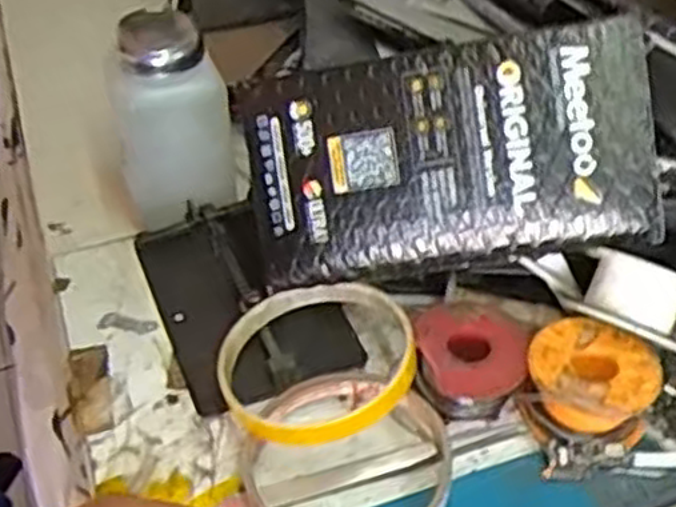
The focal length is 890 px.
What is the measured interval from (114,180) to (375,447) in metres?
0.206

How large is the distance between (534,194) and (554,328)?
59 millimetres

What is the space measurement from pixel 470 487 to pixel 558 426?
44 millimetres

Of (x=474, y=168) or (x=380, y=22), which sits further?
(x=380, y=22)

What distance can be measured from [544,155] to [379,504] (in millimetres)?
159

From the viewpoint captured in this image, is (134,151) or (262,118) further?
(134,151)

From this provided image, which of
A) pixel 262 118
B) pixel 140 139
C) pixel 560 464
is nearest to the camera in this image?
pixel 560 464

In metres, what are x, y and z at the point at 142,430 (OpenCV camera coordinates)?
(-0.083, 0.075, 0.379)

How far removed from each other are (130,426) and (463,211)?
0.169 metres

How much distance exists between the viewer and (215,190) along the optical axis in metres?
0.468

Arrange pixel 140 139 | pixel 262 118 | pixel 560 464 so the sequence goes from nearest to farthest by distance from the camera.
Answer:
1. pixel 560 464
2. pixel 262 118
3. pixel 140 139

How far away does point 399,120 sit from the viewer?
1.263ft

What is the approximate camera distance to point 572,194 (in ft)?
1.231

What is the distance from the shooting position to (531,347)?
374mm

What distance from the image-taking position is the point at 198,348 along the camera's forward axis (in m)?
0.406

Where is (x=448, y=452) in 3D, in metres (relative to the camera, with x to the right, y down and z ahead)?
(0.046, 0.082, 0.364)

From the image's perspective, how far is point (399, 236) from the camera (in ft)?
1.280

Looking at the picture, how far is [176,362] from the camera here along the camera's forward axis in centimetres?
40.3

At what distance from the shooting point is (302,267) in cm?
39.8

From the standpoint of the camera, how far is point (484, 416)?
380 millimetres

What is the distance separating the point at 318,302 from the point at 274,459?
7.9 cm

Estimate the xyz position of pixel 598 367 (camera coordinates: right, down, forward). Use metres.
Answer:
(0.109, 0.048, 0.369)
